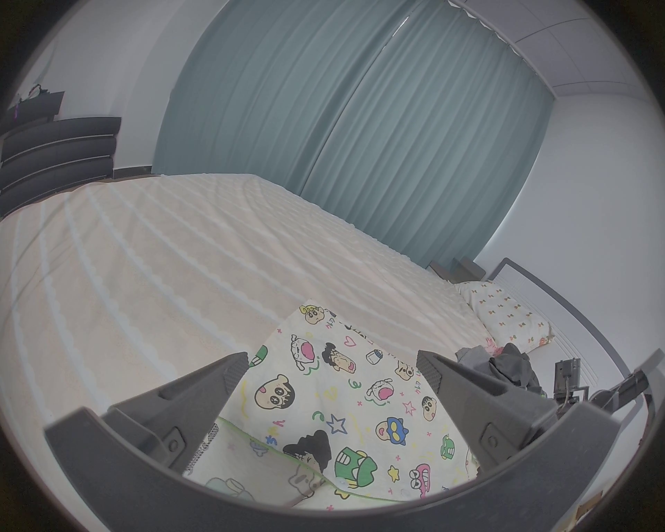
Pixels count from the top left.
Q1. Estimate depth: pixel (261, 416). Give it in cm. No need to be exact. Leave out the unit.
A1. 14

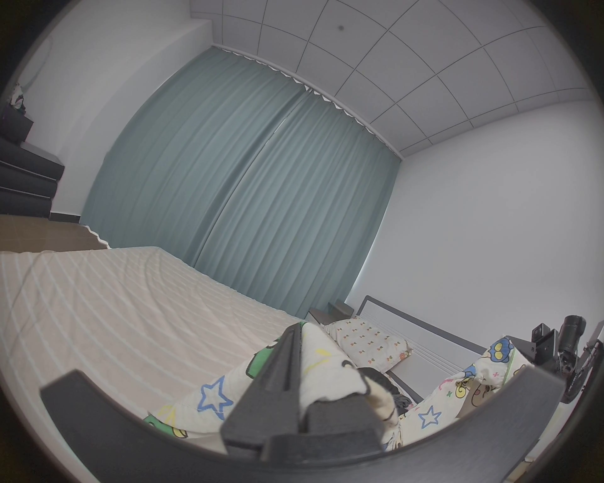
Q2. Estimate depth: pixel (394, 108). Give it in cm. No need to be exact. Leave out the unit.
A2. 145

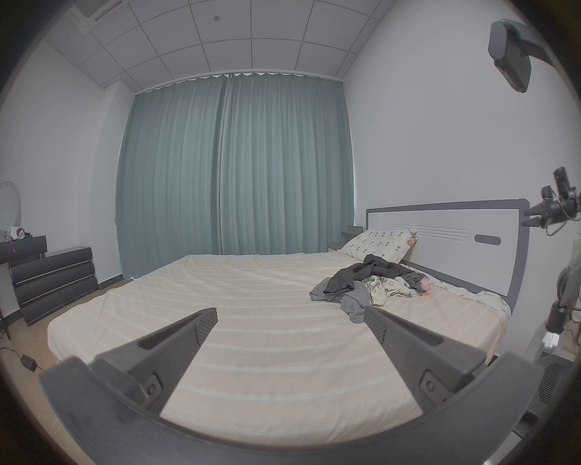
Q3. Estimate depth: pixel (160, 174). Give it in cm. No need to be exact. Leave out the unit.
A3. 157

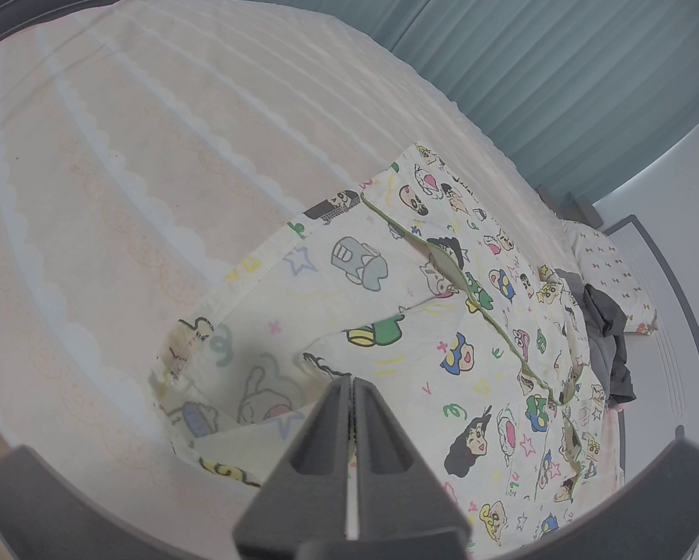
Q4. Estimate depth: pixel (382, 259). Give it in cm. No need to be exact. Leave out the unit.
A4. 19

